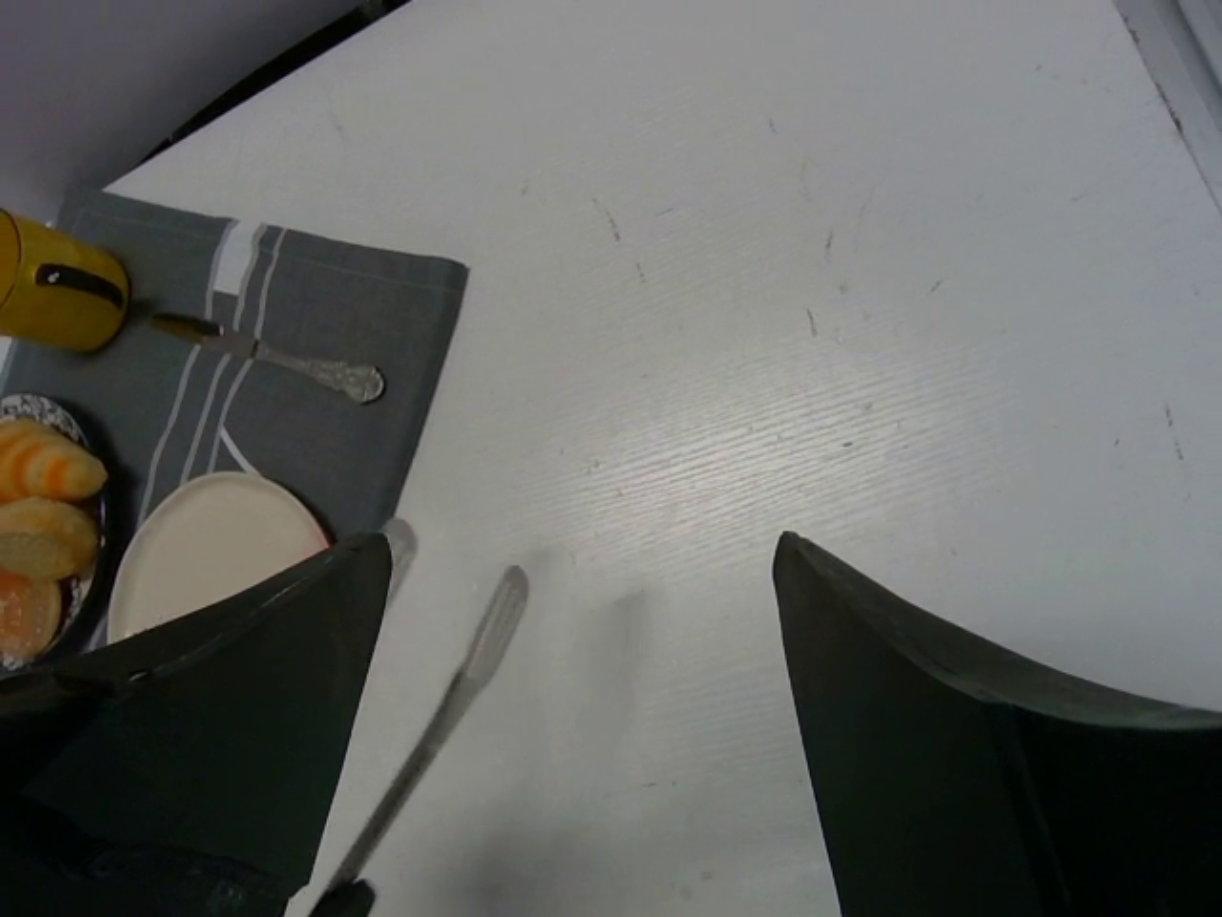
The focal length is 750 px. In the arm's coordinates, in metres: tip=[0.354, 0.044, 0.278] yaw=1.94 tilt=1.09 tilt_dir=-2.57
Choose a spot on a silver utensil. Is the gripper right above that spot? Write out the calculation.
Silver utensil: at (287, 354)
Where the gripper would land: (785, 581)
Gap right in the picture ≈ -0.335 m
Gap up in the picture ≈ 0.156 m
Picture right, in the arm's axes = (cos(yaw), sin(yaw)) = (cos(1.94), sin(1.94)) = (-0.361, 0.933)
Picture up, in the arm's axes = (-sin(yaw), cos(yaw)) = (-0.933, -0.361)
Move = gap right × picture right + gap up × picture up = -0.335 × (-0.361, 0.933) + 0.156 × (-0.933, -0.361) = (-0.025, -0.369) m
Goal = tip + move = (0.354, 0.044) + (-0.025, -0.369) = (0.329, -0.325) m
Length of the move = √((-0.025)² + (-0.369)²) = 0.370 m
Lined up (within 0.02 m)? 0.370 ≥ 0.02, so no
